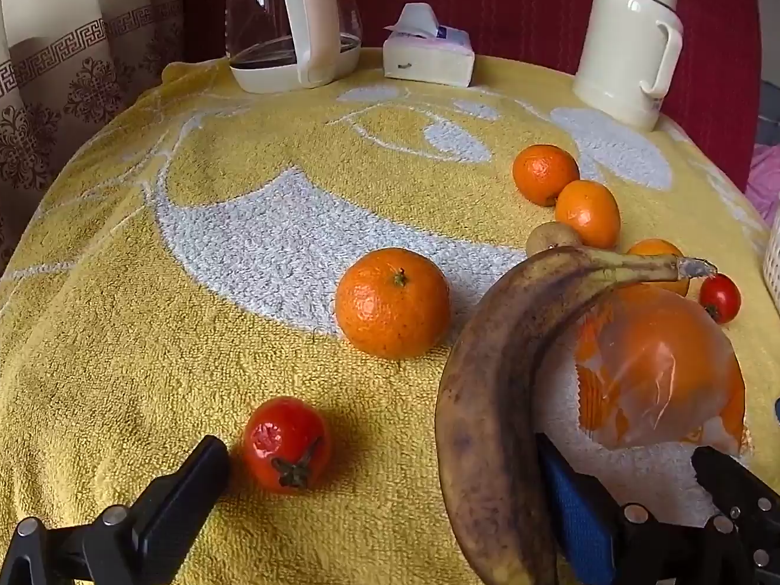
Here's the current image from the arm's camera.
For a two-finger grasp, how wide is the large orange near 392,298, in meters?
around 0.037 m
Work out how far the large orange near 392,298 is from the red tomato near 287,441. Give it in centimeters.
around 5.3 cm
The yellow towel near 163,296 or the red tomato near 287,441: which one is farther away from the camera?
the yellow towel
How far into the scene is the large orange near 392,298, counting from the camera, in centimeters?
around 11.1 cm
